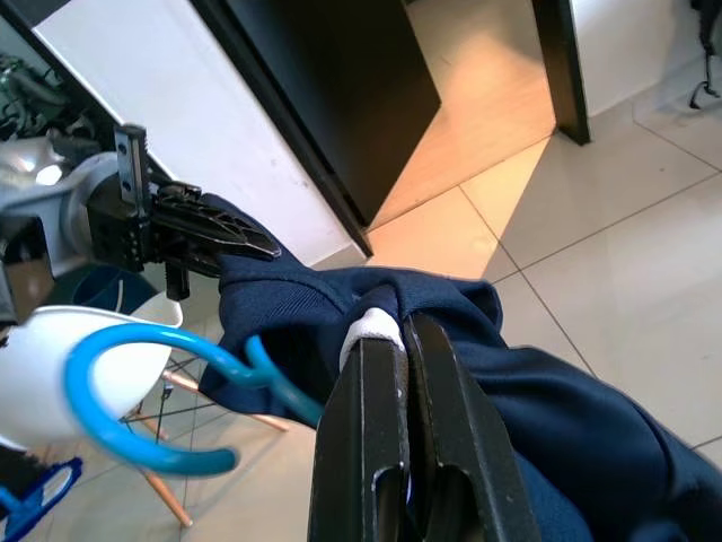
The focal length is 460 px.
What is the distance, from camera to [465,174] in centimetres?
142.0

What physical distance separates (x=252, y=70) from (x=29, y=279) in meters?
0.914

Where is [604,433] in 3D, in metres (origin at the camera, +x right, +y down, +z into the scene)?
(0.058, 0.041, 0.110)

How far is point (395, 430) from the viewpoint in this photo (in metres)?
0.068

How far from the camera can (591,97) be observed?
3.917 feet

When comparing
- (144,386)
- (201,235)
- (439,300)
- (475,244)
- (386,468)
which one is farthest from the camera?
(475,244)

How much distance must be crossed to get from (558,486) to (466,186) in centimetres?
133.8

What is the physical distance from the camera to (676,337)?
0.869m

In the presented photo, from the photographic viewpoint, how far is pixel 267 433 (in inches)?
46.33

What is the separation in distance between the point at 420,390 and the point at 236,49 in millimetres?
1068

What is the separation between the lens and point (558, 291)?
3.409ft

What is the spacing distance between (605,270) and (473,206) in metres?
0.421

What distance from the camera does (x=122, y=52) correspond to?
94.7 centimetres

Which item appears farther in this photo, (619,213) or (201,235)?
(619,213)

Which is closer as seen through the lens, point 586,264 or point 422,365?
point 422,365

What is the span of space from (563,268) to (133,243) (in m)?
1.017

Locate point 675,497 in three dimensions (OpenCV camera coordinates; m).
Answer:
(0.075, 0.055, 0.109)

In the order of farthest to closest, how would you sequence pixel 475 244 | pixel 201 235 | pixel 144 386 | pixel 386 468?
pixel 475 244
pixel 144 386
pixel 201 235
pixel 386 468

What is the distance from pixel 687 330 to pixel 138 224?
3.205ft

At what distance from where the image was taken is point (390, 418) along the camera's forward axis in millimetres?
70

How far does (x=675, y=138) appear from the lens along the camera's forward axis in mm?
1146

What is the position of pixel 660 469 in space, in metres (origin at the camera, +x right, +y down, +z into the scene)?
(0.071, 0.049, 0.108)

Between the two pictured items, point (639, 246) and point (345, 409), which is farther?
point (639, 246)
